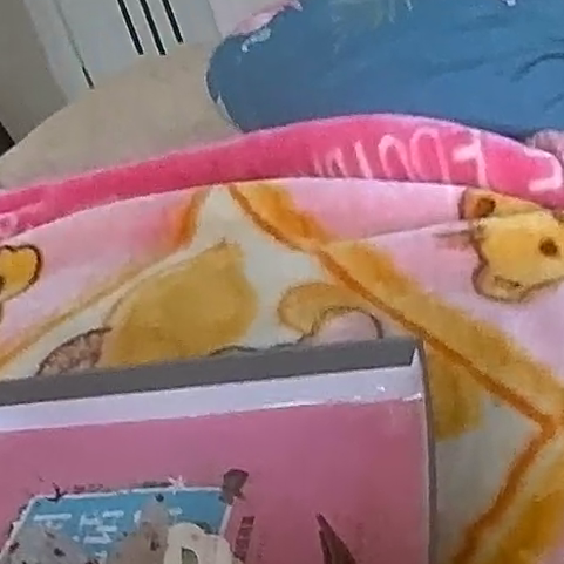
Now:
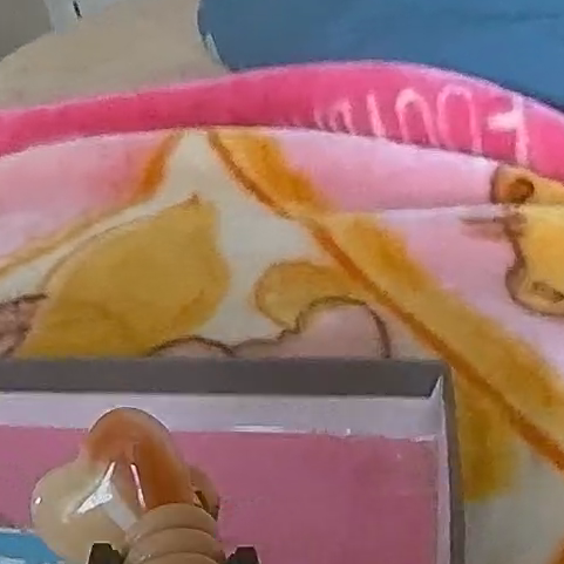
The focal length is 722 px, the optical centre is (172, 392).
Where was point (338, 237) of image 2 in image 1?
[339, 260]
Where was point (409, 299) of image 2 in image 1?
[397, 301]
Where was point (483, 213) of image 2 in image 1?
[452, 229]
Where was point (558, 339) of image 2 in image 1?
[513, 317]
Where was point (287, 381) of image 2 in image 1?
[306, 364]
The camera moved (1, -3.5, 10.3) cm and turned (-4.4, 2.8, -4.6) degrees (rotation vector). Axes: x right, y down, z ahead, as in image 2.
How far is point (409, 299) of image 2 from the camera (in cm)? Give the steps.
Match in image 1: (397, 301)
Lens distortion: too large to triangulate
Estimated depth ≈ 35.4 cm
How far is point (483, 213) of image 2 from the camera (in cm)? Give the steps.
Match in image 1: (452, 229)
Lens distortion: too large to triangulate
Estimated depth ≈ 35.9 cm
